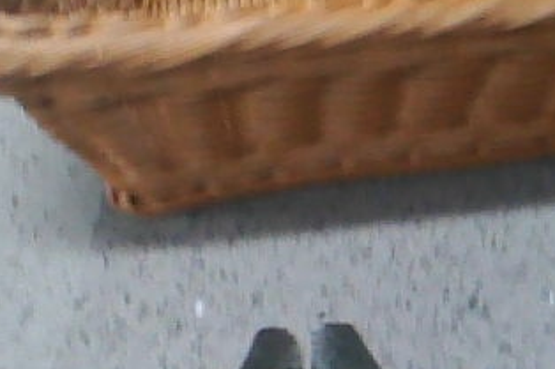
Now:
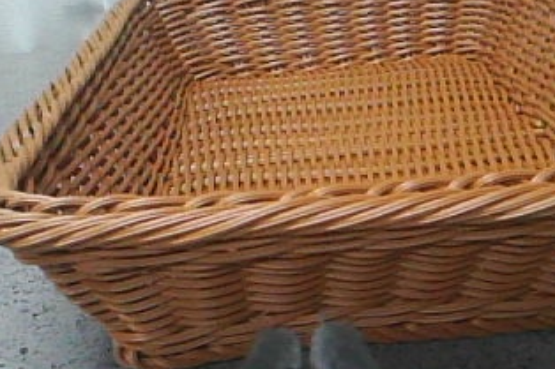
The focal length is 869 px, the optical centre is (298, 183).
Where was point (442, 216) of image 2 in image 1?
[446, 26]
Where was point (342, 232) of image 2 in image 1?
[338, 50]
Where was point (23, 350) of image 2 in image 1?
[14, 198]
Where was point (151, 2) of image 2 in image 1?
out of view
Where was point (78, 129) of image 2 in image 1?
out of view
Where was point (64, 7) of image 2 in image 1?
out of view
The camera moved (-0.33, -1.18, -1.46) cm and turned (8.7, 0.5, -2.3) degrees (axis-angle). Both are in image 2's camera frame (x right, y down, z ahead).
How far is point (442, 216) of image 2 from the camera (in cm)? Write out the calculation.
In image 1: (446, 26)
Lens distortion: small
Without the rotation = (446, 26) rotated by (-8.7, -0.5, 2.3) degrees = (439, 165)
Shift in y = 165 - 216 = -51 px
Pixels from centre = 165 - 183 = -18 px
Depth = (focal length * move down - pixels from centre * move ahead) / shift = (869 * (-1.18) - (-18) * (-1.46)) / (-51) = (-1025.42 - 26.28) / (-51) = -1051.7 / (-51) = 20.6 cm
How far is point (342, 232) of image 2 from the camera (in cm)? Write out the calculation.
In image 1: (338, 50)
Lens distortion: small
Without the rotation = (338, 50) rotated by (-8.7, -0.5, 2.3) degrees = (333, 185)
Shift in y = 185 - 232 = -47 px
Pixels from centre = 185 - 183 = 2 px
Depth = (focal length * move down - pixels from centre * move ahead) / shift = (869 * (-1.18) - 2 * (-1.46)) / (-47) = (-1025.42 - (-2.92)) / (-47) = -1022.5 / (-47) = 21.8 cm
